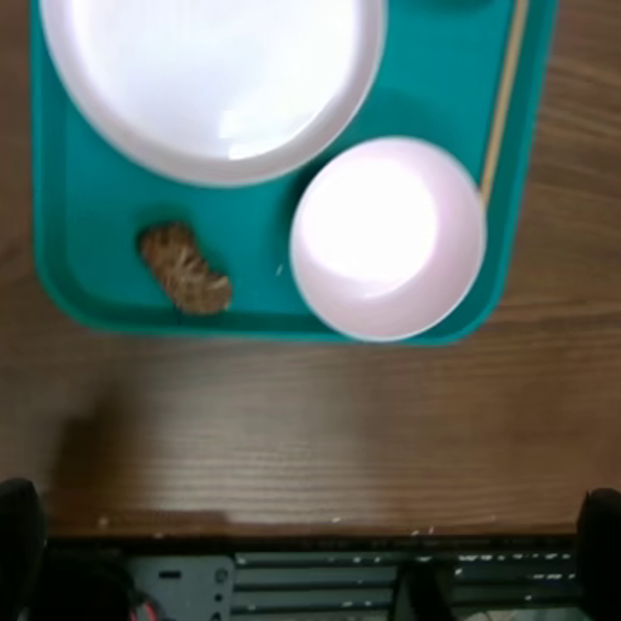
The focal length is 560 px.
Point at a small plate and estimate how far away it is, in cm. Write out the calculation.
Pixel: (219, 87)
Edges: (71, 93), (366, 93)
Size in pixels = 366 − 71 = 295 px
Physical size ≈ 16.8 cm
Distance = focal length × physical size / size in pixels = 560 × 16.8 / 295 = 31.9 cm
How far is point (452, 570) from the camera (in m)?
0.441
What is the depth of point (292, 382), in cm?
39.3
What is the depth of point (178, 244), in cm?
32.8
